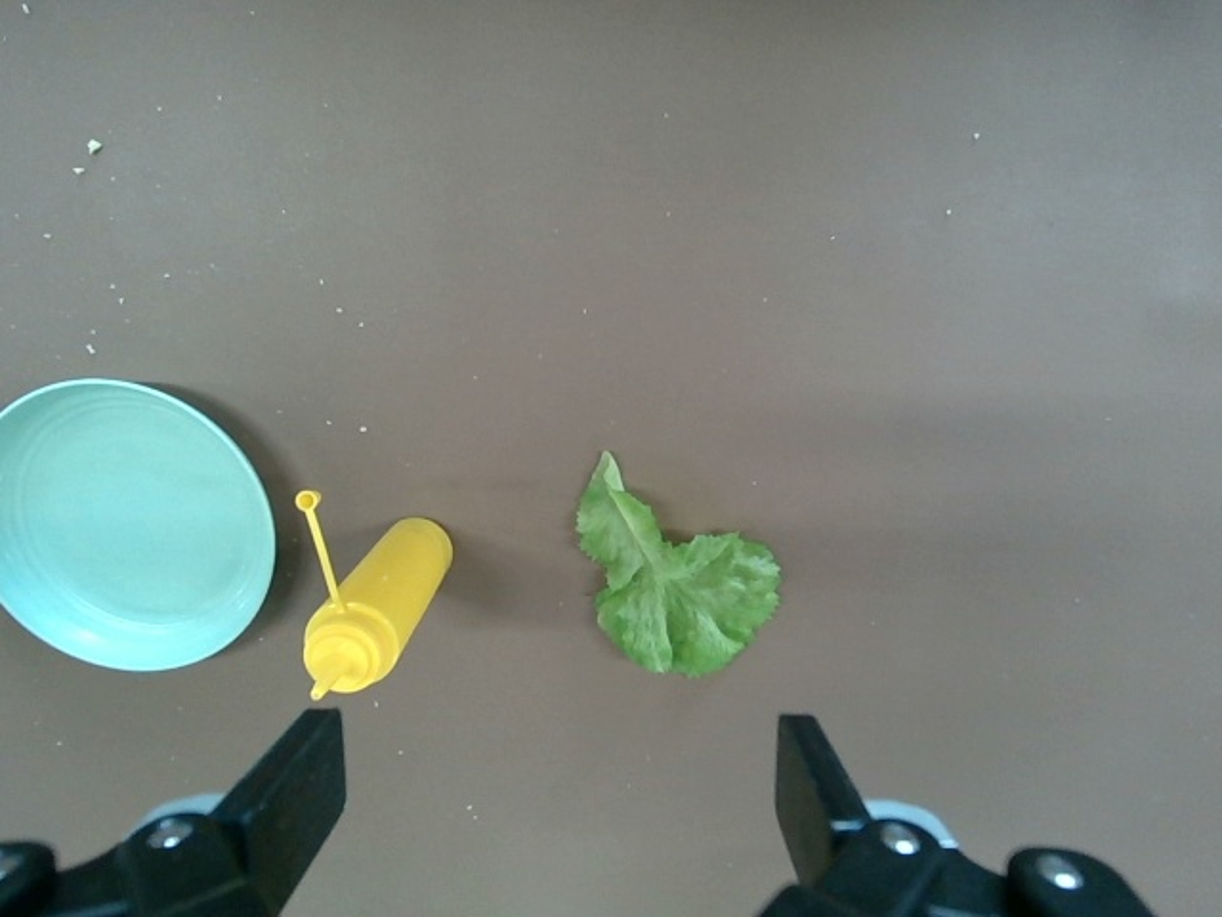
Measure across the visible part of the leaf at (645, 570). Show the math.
Real size ~ 14.6 cm
Opposite edges: (574, 528), (753, 636)
Size in the image = sqrt((753 - 574)**2 + (636 - 528)**2) = 209 px
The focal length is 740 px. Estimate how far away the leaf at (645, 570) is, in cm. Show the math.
Distance from the camera = focal length * real size / size in the image = 740 * 14.6 / 209 = 51.7 cm
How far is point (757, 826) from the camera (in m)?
0.56
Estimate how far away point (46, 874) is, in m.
0.10
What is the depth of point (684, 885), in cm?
57.2
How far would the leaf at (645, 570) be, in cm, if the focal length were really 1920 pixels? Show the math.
Distance from the camera = focal length * real size / size in the image = 1920 * 14.6 / 209 = 134.1 cm
